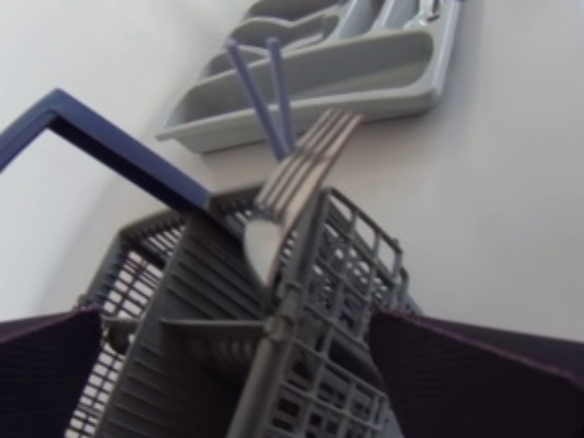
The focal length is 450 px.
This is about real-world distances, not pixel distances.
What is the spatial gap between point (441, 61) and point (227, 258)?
22.1 centimetres

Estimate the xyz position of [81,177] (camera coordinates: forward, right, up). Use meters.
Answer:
(0.681, -0.348, 0.068)

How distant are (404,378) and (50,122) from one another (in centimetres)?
15.0

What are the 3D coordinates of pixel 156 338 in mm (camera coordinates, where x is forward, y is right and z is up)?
(183, -58, -53)

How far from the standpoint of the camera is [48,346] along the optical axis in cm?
7.3

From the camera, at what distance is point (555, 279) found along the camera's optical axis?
0.653ft

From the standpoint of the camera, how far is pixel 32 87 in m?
0.616

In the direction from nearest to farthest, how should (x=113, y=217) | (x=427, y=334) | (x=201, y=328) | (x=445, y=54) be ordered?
1. (x=427, y=334)
2. (x=201, y=328)
3. (x=445, y=54)
4. (x=113, y=217)

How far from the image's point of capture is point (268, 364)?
0.137 metres

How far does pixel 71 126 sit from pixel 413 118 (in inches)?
10.30

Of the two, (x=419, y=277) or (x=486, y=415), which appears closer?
(x=486, y=415)

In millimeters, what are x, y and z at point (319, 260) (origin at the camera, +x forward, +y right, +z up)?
(162, 10, -15)

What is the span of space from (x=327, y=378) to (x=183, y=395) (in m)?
0.071

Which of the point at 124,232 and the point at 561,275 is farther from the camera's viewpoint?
the point at 124,232

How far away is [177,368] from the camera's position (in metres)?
0.187

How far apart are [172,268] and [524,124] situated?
0.780 ft

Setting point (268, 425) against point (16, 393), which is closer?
point (16, 393)

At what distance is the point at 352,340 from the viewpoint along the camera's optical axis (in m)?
0.171

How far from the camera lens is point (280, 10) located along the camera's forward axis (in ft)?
2.030

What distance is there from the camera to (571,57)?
267 mm

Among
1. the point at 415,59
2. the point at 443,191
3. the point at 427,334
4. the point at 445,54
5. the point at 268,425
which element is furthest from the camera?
the point at 415,59

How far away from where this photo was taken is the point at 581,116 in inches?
9.37
